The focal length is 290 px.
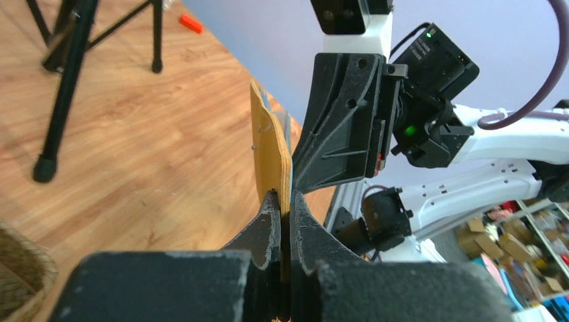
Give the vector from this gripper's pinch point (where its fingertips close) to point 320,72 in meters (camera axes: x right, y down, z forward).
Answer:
(0.027, -0.093, 0.089)

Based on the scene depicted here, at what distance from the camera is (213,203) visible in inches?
16.33

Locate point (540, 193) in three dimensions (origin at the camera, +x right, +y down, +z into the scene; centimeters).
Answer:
(36.8, 4.4, 42.1)

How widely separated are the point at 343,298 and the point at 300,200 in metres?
0.095

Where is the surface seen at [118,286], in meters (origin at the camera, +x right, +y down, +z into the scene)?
(-0.019, 0.013, 0.031)

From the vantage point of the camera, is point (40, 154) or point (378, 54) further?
point (40, 154)

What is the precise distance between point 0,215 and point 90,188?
0.074 metres

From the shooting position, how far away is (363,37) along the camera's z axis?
240 mm

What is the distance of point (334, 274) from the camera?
33 mm

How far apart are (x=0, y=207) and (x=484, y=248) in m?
4.610

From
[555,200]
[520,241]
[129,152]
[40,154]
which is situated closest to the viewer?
[40,154]

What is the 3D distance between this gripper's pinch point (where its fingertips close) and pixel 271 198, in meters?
0.023

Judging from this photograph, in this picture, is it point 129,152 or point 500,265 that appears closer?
point 129,152

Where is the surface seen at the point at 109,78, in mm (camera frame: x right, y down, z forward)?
(-263, -125, 419)

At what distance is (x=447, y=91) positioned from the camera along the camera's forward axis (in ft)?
0.958

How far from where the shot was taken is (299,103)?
773mm

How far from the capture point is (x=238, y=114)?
1.943 ft

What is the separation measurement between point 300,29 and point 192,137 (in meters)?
0.410

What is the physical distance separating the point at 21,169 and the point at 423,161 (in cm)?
41.9

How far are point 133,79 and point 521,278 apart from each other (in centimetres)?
471.7

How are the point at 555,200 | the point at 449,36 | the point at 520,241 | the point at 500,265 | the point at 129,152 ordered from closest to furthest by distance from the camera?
the point at 129,152 < the point at 555,200 < the point at 449,36 < the point at 500,265 < the point at 520,241

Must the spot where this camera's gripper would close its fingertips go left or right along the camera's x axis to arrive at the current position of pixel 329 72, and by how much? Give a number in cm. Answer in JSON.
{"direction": "right", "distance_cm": 3.4}

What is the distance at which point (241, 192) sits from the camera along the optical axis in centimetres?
46.7

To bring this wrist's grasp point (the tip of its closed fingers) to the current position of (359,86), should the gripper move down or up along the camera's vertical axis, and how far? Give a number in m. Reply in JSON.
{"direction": "up", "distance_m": 0.076}

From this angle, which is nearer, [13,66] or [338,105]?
[338,105]

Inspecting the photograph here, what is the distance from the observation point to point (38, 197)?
27.4 centimetres

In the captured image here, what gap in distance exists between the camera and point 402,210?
1.546ft
